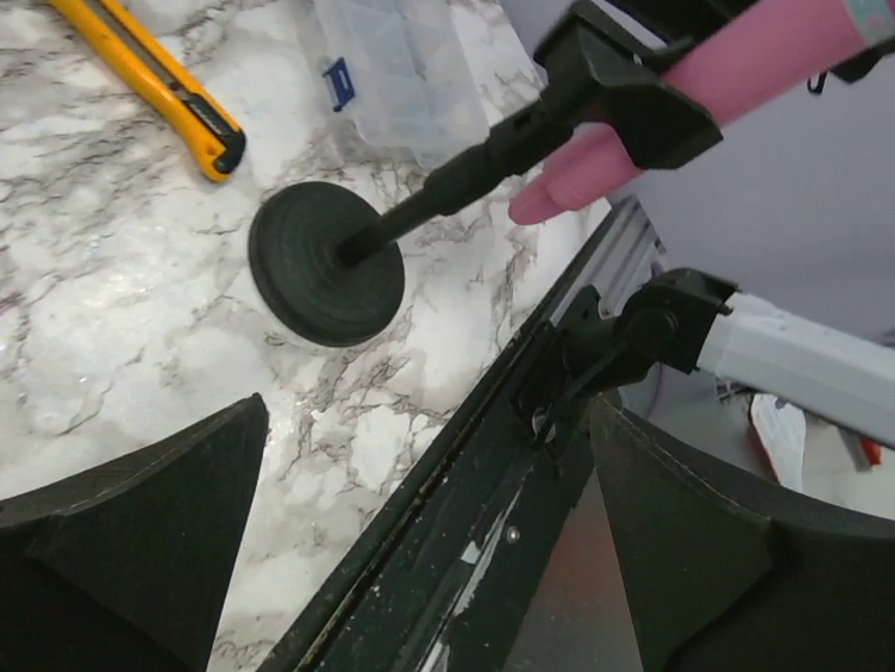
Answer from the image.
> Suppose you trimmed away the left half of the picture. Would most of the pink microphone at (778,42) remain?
Yes.
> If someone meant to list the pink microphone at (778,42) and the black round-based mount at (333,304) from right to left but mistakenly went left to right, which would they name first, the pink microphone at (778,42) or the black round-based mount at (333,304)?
The black round-based mount.
